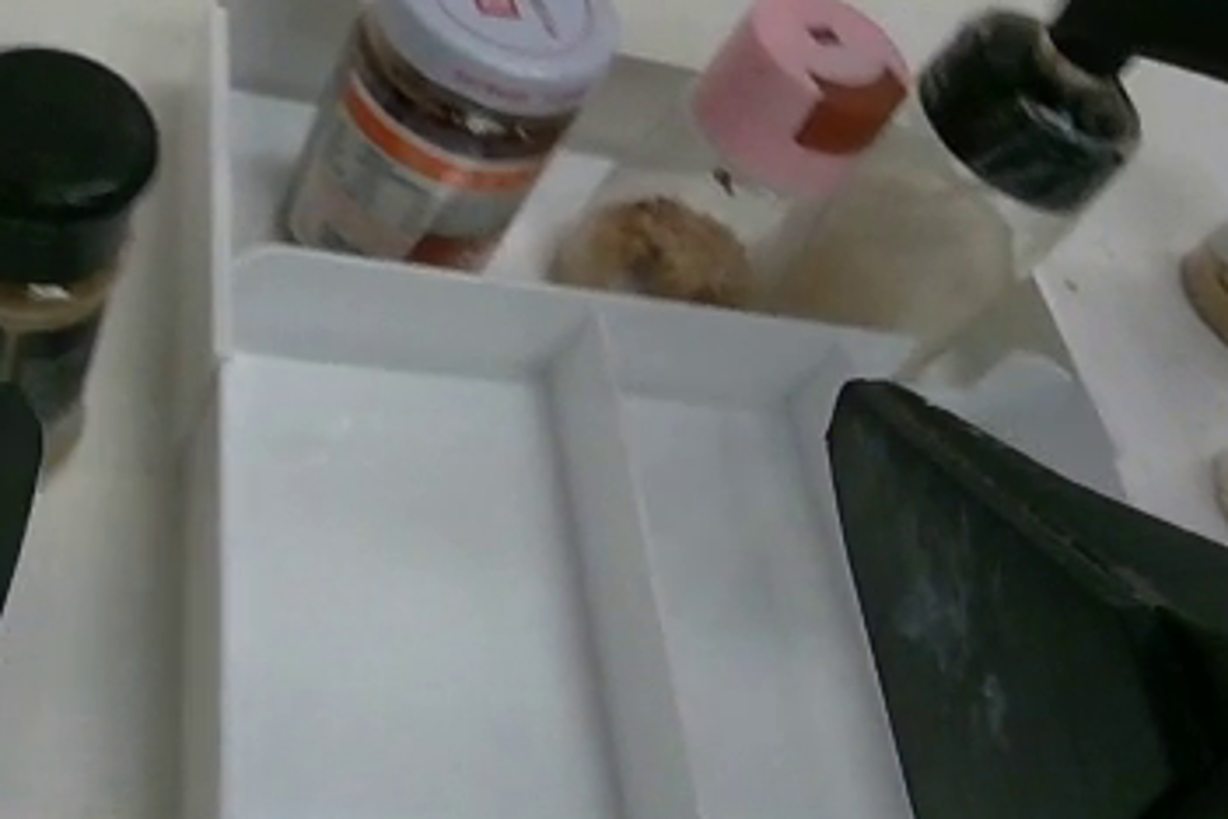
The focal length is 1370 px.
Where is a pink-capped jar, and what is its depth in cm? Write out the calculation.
Location: (701, 215)
Opposite edges: (645, 292), (851, 9)
Apparent size = √((851 − 645)² + (292 − 9)²) = 350 px
Physical size ≈ 9.4 cm
Distance from the camera = focal length × physical size ÷ apparent size = 1370 × 9.4 ÷ 350 = 36.8 cm
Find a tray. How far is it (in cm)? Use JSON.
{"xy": [547, 803], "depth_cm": 30.6}
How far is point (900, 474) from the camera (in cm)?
12.8
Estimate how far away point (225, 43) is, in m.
0.363
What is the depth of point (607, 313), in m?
0.365
